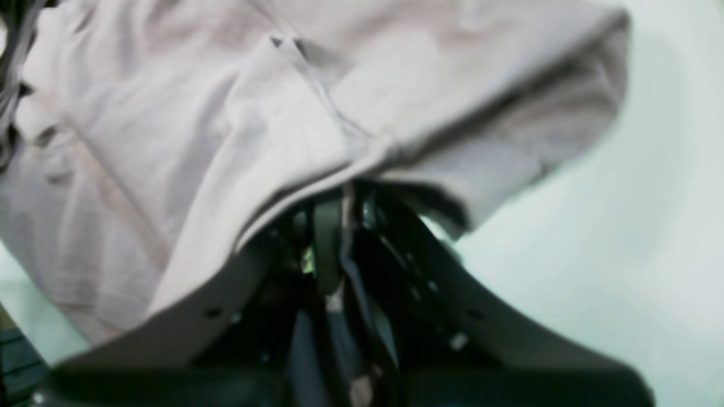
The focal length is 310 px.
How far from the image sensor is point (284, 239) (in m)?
0.081

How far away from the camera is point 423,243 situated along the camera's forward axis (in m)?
0.078

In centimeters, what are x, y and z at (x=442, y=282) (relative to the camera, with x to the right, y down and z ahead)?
(1.7, 1.7, 6.6)

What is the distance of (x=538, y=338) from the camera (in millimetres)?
52

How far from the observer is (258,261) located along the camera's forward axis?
2.87 inches

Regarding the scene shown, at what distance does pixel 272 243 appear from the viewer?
79 millimetres

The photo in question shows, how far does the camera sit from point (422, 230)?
0.082m

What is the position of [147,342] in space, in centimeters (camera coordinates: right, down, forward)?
(-3.5, 2.3, 5.0)

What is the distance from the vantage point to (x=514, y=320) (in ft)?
0.185

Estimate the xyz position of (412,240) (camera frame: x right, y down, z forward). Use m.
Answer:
(0.012, 0.009, 0.078)

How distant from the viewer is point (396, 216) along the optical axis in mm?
86

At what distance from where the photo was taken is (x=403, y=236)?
80 mm
